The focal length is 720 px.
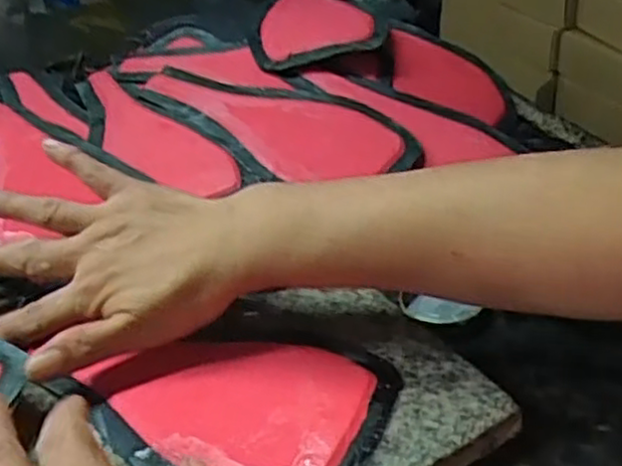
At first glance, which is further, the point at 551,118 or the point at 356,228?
the point at 551,118

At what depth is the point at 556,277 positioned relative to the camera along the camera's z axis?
299mm

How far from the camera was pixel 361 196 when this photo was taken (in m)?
0.335

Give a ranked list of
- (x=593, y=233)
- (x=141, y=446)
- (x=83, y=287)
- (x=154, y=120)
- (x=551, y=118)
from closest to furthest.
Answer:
(x=593, y=233), (x=141, y=446), (x=83, y=287), (x=154, y=120), (x=551, y=118)

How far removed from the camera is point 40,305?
0.384 metres

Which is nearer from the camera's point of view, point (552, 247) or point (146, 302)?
point (552, 247)

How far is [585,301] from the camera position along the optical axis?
1.004 feet

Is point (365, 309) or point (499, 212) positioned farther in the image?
point (365, 309)

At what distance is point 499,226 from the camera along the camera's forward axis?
0.304m

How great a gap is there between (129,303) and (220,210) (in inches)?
2.47

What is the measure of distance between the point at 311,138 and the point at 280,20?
5.38 inches

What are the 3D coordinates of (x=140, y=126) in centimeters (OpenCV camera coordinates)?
(-12.6, -8.0, 55.1)

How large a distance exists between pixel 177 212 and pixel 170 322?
6.0 cm

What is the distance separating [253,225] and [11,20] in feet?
1.484

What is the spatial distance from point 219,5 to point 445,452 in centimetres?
47.6

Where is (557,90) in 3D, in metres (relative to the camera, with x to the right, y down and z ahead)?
(0.416, -0.240, 1.192)

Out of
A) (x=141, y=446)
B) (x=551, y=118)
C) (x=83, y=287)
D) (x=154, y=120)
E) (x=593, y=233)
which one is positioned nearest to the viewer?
(x=593, y=233)

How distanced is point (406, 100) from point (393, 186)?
0.252 metres

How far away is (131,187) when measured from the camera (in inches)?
15.81

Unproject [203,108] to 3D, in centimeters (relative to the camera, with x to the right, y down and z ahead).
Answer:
(-8.2, -9.6, 56.3)

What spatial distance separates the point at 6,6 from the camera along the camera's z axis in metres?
0.671

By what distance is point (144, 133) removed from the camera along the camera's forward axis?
21.37 inches

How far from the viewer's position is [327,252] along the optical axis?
1.090 ft
